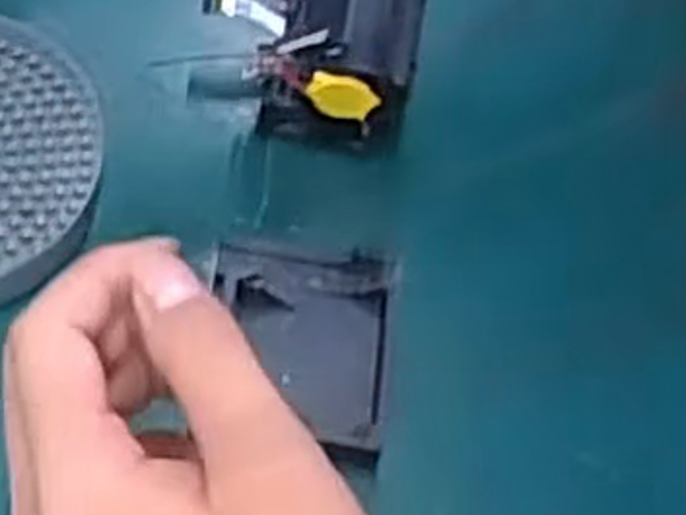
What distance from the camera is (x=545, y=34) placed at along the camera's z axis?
54.6 centimetres

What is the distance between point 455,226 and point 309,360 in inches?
3.36

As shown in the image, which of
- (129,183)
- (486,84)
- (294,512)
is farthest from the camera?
(486,84)

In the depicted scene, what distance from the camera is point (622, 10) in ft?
1.84

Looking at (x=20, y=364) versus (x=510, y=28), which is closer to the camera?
(x=20, y=364)

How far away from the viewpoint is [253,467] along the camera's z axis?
31.3 cm

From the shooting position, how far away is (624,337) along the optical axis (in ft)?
1.69

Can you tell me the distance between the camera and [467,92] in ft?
1.72

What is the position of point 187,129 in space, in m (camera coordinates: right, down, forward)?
(-0.056, -0.046, 0.493)

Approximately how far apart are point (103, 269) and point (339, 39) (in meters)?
0.17

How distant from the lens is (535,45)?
0.54 m

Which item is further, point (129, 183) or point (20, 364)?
point (129, 183)

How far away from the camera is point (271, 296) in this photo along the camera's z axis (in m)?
0.46

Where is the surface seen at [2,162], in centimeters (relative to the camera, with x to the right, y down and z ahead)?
(-11.7, -3.2, 46.2)

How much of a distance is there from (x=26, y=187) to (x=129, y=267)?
136 mm

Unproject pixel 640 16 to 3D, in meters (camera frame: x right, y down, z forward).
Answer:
(0.119, -0.097, 0.560)

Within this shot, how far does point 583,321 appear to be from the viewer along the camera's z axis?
0.51 m

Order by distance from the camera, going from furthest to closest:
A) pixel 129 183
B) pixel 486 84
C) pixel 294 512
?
pixel 486 84 → pixel 129 183 → pixel 294 512

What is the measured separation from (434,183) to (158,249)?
18.0 centimetres

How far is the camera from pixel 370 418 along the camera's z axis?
0.44m

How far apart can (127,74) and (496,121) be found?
0.14m

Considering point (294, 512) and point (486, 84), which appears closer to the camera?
point (294, 512)

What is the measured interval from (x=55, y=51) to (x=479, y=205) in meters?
0.16
